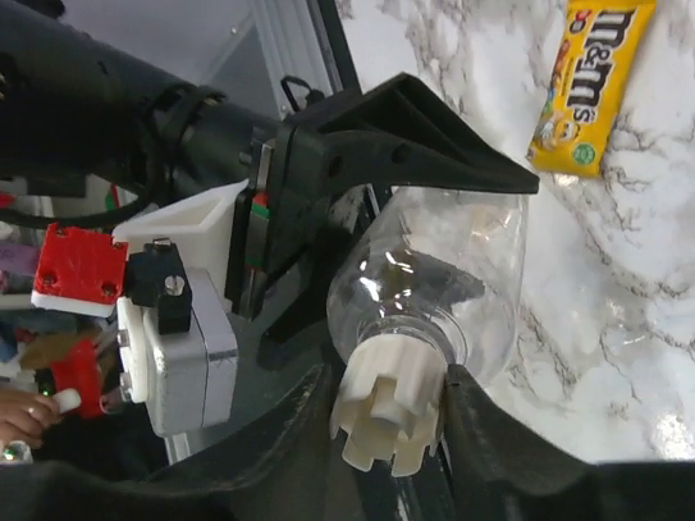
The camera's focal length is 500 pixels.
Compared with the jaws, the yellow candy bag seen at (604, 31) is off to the right.
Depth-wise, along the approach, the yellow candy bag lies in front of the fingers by 28.4 cm.
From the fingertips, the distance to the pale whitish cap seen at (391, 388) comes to 1.3 cm.
